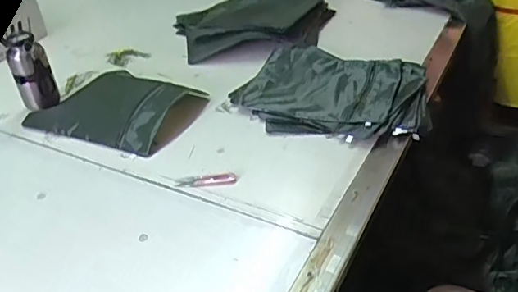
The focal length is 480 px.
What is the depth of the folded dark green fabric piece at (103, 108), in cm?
101.3
